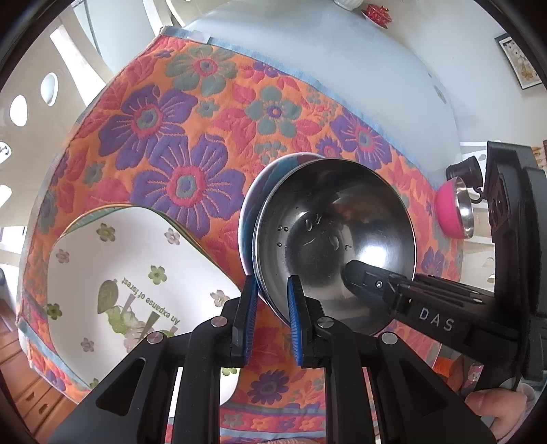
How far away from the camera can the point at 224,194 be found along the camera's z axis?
200 millimetres

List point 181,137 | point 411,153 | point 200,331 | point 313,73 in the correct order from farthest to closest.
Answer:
1. point 411,153
2. point 313,73
3. point 181,137
4. point 200,331

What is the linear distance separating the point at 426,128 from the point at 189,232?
0.548 meters

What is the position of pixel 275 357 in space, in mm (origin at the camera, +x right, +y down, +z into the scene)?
(4, 142, 199)

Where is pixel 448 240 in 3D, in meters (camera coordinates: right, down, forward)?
(0.369, 0.027, 0.324)

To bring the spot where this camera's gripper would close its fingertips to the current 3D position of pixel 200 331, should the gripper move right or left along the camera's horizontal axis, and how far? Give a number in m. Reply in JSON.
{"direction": "left", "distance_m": 0.027}

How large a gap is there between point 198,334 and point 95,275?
0.142 m

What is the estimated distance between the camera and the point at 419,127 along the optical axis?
1.157 feet

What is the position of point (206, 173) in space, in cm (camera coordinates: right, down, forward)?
(-6.4, -5.3, 19.5)

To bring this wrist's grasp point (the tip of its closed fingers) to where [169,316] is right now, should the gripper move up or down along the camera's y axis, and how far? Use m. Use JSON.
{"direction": "down", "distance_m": 0.042}

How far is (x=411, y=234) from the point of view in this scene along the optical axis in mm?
140

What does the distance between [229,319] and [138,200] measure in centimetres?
15.6

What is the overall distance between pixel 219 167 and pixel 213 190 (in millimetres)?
24

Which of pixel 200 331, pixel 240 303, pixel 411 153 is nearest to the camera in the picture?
pixel 200 331

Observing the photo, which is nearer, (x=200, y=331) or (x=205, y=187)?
(x=200, y=331)

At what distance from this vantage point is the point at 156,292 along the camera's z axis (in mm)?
154

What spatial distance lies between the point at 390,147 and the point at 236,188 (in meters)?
0.266

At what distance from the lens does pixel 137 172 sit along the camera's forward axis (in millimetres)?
173

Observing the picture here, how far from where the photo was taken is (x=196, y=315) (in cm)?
16.2

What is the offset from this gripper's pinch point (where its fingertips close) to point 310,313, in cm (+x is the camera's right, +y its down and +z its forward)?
(1.8, 0.3, -4.3)

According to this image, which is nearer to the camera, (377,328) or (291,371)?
(377,328)

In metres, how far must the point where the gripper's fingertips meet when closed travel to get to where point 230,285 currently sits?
0.035

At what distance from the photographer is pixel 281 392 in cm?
19.5

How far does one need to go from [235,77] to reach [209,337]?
0.277 m

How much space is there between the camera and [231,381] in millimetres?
140

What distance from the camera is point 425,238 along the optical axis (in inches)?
11.62
